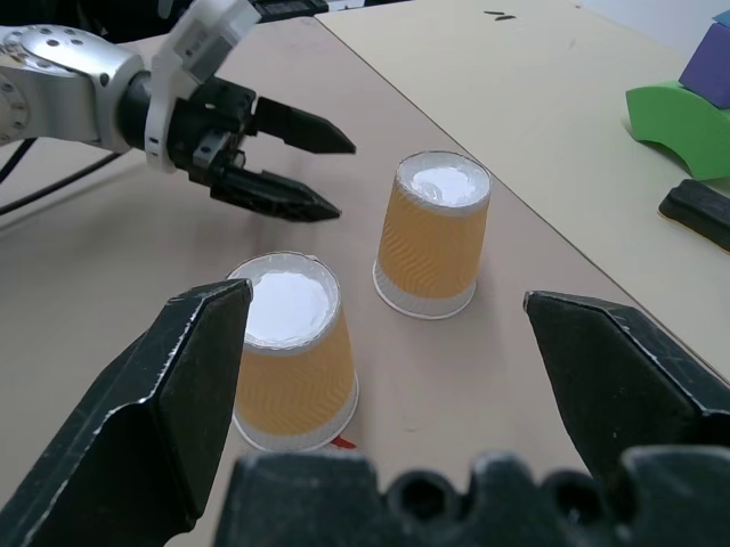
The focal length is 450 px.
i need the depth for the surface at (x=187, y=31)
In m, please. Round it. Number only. 0.24
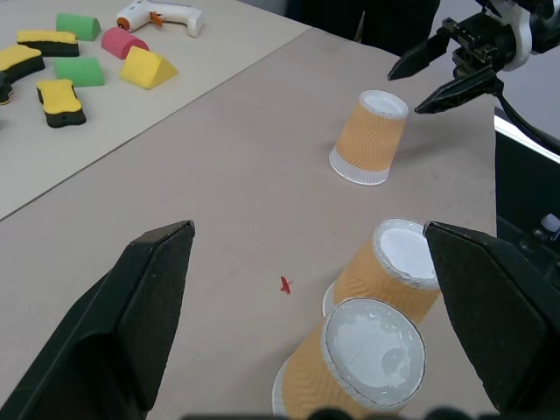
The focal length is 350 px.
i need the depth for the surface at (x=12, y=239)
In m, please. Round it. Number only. 0.25
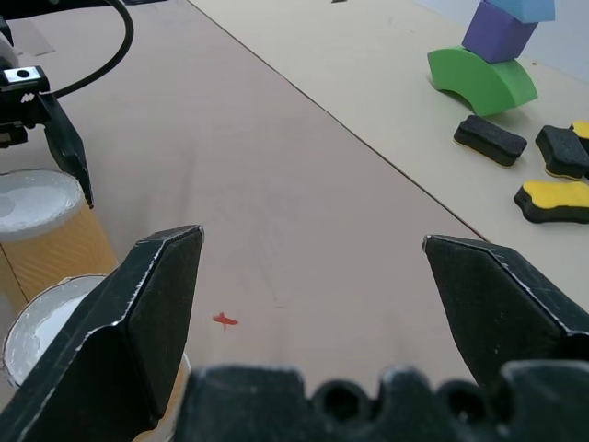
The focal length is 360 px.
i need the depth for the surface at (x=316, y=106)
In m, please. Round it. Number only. 0.43
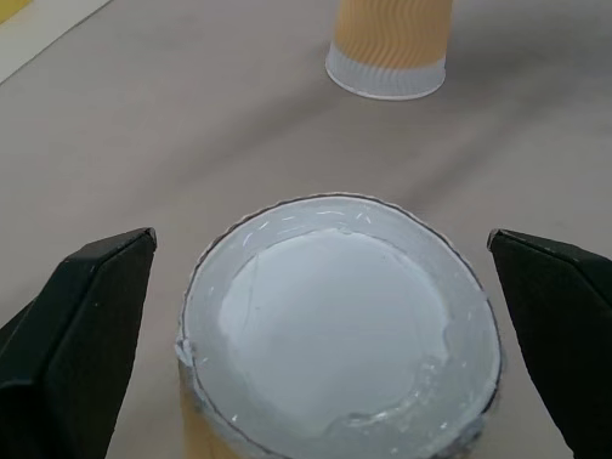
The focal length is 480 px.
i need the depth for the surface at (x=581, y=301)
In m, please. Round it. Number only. 0.08
